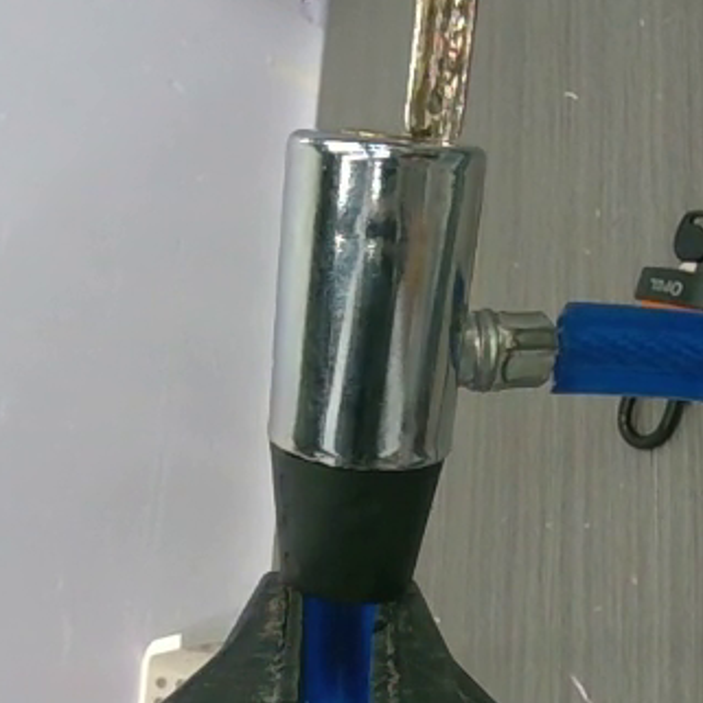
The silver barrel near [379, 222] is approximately 2.2 centimeters in width.
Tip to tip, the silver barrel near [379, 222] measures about 3.7 centimeters.
